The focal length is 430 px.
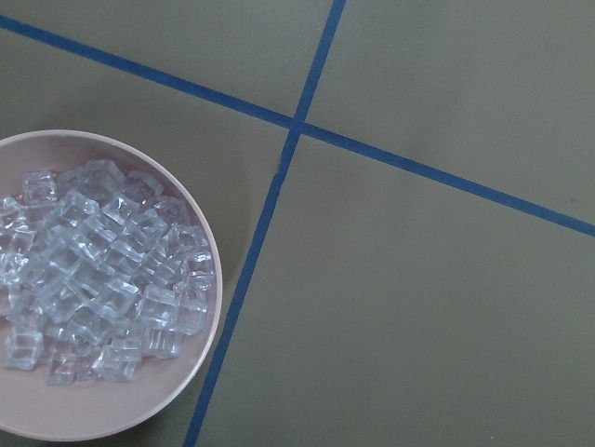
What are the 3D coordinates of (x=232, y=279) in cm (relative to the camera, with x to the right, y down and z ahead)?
(-5.8, 5.1, 37.9)

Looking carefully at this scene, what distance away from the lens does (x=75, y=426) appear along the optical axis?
0.294m

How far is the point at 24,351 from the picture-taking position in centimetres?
32.2

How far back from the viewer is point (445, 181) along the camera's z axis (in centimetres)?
38.6

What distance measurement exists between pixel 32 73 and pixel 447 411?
18.56 inches

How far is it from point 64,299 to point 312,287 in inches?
7.75

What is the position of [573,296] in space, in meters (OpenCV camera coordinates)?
(0.256, 0.069, 0.400)

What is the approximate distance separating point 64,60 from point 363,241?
29.8 cm

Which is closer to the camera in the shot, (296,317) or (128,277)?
(128,277)

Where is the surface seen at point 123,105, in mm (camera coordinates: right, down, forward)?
(-149, -99, 365)

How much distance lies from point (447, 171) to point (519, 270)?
0.373ft

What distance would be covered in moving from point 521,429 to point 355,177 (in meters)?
0.285

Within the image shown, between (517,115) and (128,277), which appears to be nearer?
(128,277)

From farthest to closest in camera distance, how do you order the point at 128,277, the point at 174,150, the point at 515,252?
the point at 515,252, the point at 174,150, the point at 128,277

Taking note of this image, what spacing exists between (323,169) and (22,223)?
0.241 meters

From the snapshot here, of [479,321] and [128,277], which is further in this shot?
[479,321]

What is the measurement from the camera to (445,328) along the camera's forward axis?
1.293 feet

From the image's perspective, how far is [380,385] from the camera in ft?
1.289

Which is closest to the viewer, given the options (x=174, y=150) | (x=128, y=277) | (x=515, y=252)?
(x=128, y=277)

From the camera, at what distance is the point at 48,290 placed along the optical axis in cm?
31.4

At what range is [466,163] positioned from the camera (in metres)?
0.386

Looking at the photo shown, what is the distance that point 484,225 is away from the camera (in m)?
0.391

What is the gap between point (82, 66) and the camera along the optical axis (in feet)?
1.184
